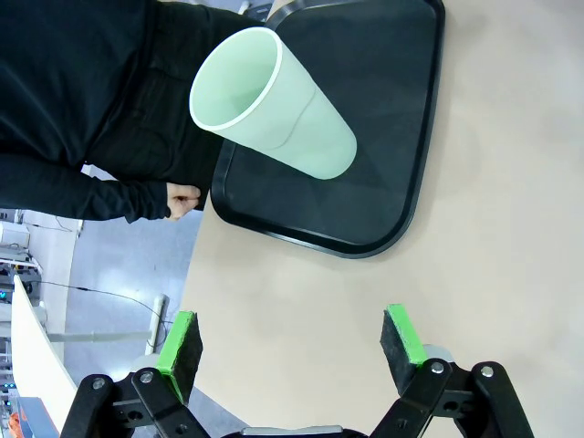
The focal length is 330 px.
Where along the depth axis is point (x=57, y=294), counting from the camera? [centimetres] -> Roughly 268.8 centimetres from the viewpoint.
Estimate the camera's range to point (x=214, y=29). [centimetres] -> Its depth is about 47.6 centimetres.
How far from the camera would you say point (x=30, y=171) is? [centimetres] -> Maybe 38.6 centimetres.
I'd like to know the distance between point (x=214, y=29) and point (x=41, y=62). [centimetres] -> Best guess: 28.7 centimetres.
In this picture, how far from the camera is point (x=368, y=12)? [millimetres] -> It's roughly 350 millimetres from the lens.
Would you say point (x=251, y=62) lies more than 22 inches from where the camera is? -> No.
